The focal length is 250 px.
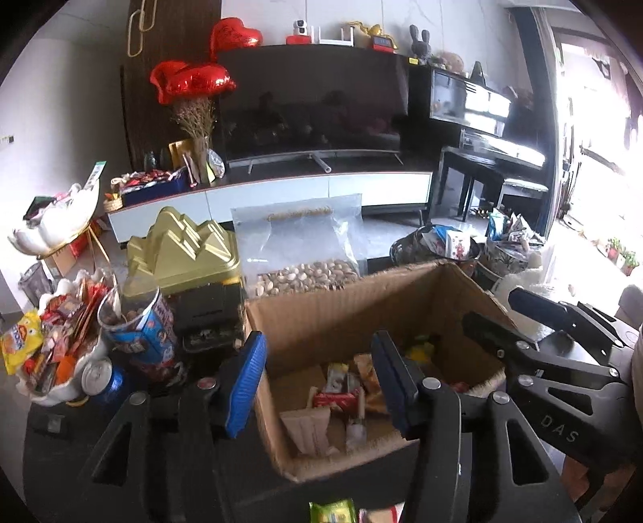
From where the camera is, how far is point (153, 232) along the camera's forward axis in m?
0.306

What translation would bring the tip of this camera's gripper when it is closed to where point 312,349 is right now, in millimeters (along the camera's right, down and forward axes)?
(-7, 55, 151)

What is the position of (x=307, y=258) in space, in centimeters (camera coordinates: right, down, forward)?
(-1.9, -2.4, 40.6)

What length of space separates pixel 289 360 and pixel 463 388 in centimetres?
21.5

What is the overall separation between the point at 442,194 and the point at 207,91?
1.939 metres

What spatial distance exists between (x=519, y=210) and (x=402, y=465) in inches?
93.28

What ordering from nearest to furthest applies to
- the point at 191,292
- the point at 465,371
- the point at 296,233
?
the point at 465,371 → the point at 191,292 → the point at 296,233

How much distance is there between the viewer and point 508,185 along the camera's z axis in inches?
48.00

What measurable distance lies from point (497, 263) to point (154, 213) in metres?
1.461

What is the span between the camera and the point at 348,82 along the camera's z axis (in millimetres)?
1141

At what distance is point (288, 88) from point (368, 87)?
19.17 inches

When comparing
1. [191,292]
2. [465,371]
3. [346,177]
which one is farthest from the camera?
[346,177]

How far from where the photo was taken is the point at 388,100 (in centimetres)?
125.2

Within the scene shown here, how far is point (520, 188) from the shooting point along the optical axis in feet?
4.090

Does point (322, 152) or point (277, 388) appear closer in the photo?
point (277, 388)

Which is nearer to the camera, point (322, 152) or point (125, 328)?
point (125, 328)

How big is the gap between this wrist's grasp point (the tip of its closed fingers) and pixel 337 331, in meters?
0.149

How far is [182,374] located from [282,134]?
1.388 meters

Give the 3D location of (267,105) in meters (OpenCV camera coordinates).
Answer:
(-0.294, -0.959, 1.153)

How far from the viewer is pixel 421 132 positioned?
4.393ft

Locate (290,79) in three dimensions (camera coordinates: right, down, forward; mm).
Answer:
(-160, -1095, 1075)

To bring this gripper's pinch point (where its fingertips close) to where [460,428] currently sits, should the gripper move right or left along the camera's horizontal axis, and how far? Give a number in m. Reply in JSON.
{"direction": "right", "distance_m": 0.041}

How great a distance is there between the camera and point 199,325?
28.6 centimetres

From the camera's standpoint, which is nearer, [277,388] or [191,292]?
[277,388]

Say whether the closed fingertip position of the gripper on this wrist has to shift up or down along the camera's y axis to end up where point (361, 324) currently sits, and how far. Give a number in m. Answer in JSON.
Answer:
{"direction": "down", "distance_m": 0.025}

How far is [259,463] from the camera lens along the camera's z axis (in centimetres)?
21.7

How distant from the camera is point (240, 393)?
0.259 feet
